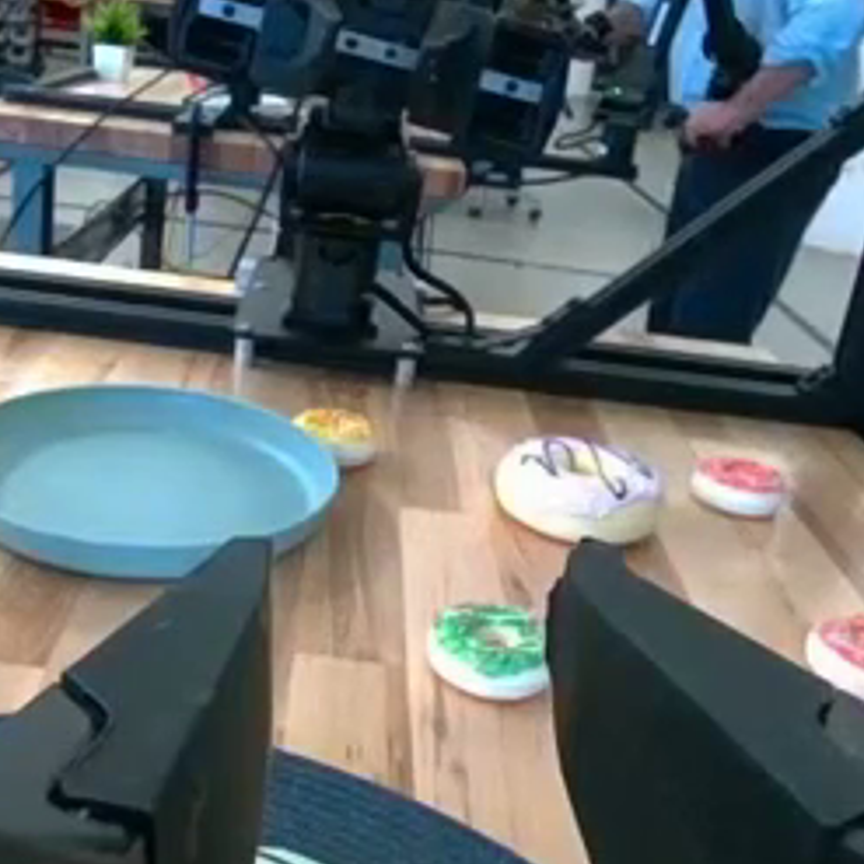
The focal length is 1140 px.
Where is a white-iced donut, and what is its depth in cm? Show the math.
Position in the image: (578, 487)
Edges: (494, 483), (658, 496)
Apparent size = √((658 − 494)² + (496 − 483)²) = 165 px
Real size ≈ 8.3 cm
Depth = focal length × real size / apparent size = 1140 × 8.3 / 165 = 57.3 cm
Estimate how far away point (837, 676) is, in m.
0.457
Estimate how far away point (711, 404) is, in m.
0.791
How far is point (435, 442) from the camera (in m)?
0.677
